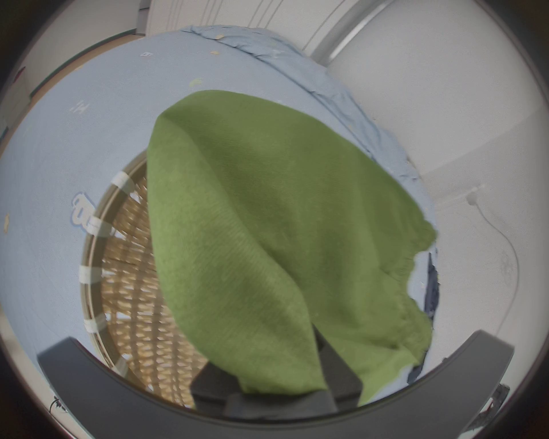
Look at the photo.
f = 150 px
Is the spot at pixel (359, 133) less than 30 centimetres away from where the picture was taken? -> no
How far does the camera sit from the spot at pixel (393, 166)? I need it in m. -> 0.487
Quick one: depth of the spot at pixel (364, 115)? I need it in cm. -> 43.9
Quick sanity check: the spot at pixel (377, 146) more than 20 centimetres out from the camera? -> yes
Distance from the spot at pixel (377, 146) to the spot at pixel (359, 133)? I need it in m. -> 0.094
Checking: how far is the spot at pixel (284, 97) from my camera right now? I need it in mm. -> 323
